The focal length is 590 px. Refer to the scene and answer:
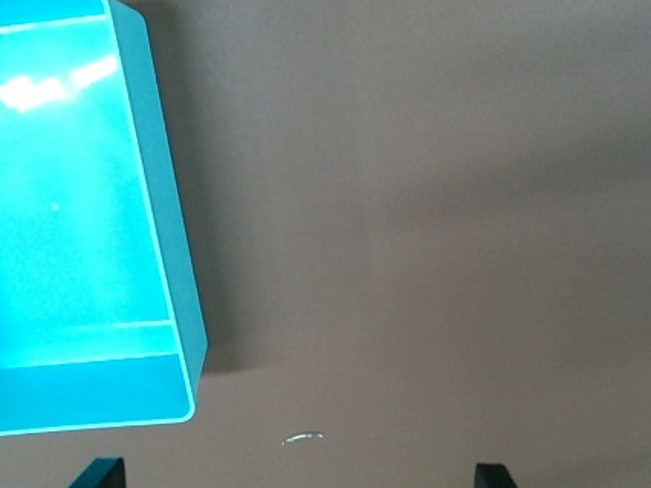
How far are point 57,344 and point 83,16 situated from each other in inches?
11.75

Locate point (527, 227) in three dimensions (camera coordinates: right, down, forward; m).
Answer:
(0.179, -0.015, 0.519)

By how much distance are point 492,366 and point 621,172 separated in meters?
0.210

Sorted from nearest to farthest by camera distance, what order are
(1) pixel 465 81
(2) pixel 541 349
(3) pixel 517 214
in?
(1) pixel 465 81, (3) pixel 517 214, (2) pixel 541 349

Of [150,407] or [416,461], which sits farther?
[416,461]

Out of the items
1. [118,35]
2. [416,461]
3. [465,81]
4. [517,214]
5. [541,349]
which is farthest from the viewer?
[416,461]

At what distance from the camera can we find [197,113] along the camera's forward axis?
1.628 feet

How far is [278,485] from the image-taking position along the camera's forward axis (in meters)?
0.613

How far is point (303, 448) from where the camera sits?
0.598 metres

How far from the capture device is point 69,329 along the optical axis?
562 millimetres

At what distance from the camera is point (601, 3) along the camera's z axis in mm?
462

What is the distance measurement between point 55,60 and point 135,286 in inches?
7.91

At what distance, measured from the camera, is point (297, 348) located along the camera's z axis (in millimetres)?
562

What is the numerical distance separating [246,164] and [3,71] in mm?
208

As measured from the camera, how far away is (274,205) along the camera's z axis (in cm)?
51.9

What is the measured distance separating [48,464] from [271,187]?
15.06 inches

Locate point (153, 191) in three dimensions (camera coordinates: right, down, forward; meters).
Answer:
(-0.127, -0.038, 0.443)

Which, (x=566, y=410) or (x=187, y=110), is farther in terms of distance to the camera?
(x=566, y=410)

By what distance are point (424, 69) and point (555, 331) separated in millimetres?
270

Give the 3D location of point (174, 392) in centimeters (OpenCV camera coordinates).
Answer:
(-12.9, 12.8, 50.7)

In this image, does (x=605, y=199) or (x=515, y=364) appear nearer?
(x=605, y=199)

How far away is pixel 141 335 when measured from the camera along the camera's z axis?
0.563 metres

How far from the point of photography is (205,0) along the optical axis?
469 millimetres
